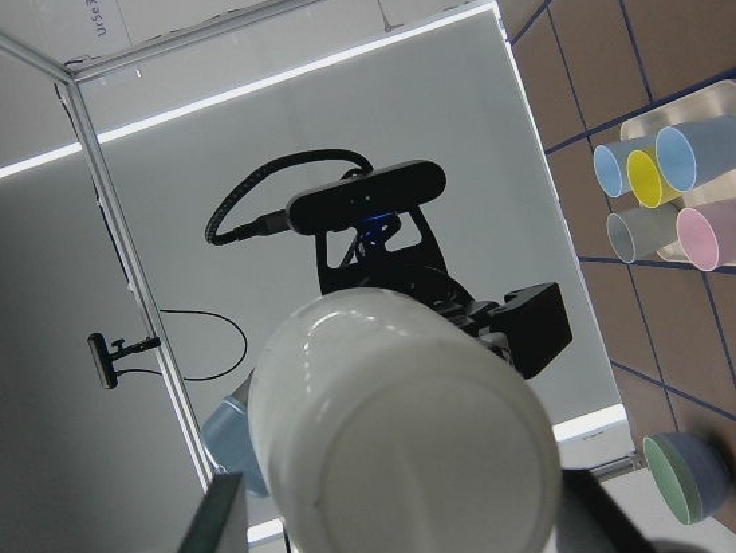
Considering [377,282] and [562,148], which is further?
[562,148]

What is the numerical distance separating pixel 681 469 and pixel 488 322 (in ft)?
3.008

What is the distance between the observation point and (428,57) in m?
2.446

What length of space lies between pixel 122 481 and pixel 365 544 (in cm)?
269.2

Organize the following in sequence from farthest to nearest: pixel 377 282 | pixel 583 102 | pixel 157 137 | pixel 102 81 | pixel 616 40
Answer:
pixel 157 137
pixel 102 81
pixel 583 102
pixel 616 40
pixel 377 282

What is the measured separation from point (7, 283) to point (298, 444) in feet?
8.953

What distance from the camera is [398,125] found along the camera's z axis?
2465 mm

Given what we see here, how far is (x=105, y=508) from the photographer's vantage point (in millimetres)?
2528

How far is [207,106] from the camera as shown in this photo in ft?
8.037

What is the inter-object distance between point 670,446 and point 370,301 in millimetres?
1009

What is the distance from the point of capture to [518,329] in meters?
0.250

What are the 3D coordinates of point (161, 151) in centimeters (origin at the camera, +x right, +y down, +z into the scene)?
(-82.2, -49.9, 246.0)

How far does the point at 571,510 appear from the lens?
13.6 centimetres

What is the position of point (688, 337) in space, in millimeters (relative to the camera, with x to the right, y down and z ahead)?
(509, 97, 1003)

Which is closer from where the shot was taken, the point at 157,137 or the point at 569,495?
the point at 569,495

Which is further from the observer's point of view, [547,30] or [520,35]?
[520,35]

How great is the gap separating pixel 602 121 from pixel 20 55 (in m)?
1.052

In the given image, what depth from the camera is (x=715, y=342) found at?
3.056 ft

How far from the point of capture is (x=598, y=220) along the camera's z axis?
119.8cm

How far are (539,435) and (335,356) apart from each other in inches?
2.10

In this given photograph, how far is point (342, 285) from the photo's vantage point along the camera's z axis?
35.7 centimetres

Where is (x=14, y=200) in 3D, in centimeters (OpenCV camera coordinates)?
(-140.9, -30.2, 244.3)

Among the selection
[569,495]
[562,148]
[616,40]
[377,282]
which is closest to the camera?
[569,495]
